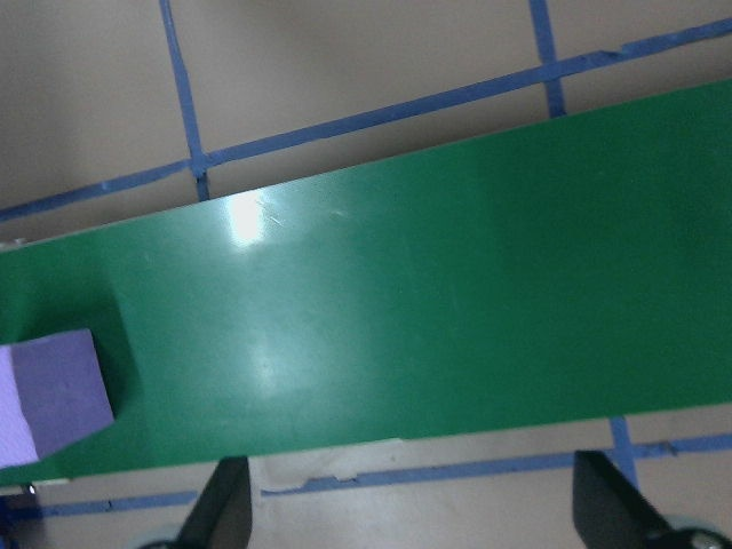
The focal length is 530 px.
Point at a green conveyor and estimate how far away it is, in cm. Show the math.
Position in the image: (532, 275)
Edges: (352, 168), (384, 437)
Size in pixels = √((384 − 352)² + (437 − 168)²) = 271 px
Physical size ≈ 15.0 cm
Distance from the camera = focal length × physical size / size in pixels = 530 × 15.0 / 271 = 29.3 cm
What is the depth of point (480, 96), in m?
0.334
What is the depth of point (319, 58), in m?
0.353
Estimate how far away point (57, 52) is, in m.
0.393
